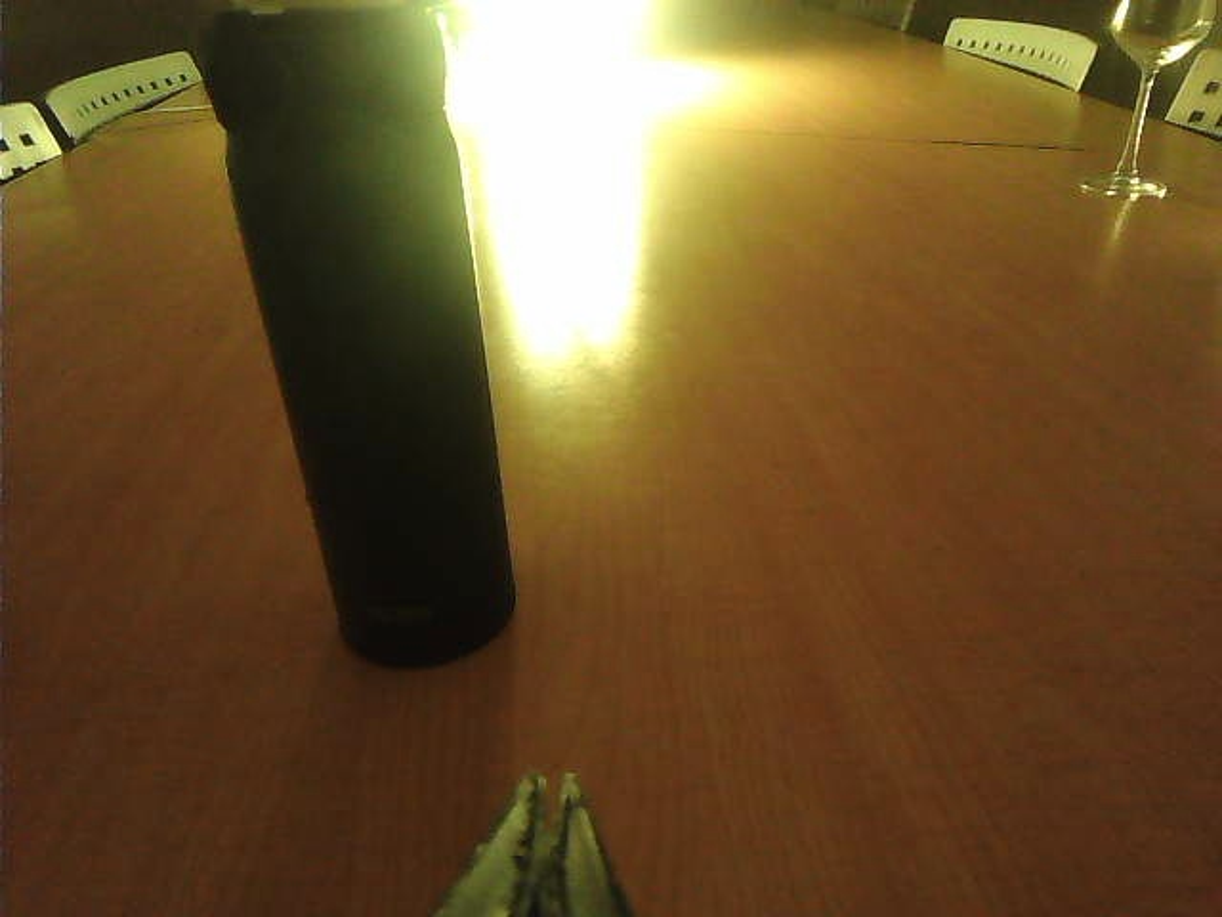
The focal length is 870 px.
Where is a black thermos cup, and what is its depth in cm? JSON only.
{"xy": [329, 96], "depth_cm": 21.7}
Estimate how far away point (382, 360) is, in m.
0.253
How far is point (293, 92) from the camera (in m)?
0.214
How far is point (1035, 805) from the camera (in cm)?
25.6
